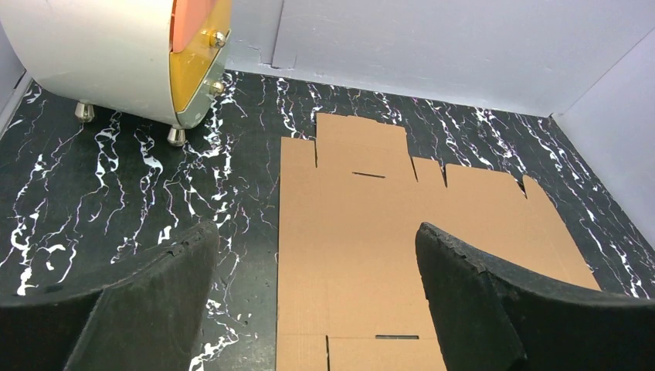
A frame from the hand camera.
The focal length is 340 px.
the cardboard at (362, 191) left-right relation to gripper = right
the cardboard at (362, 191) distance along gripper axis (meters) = 0.257
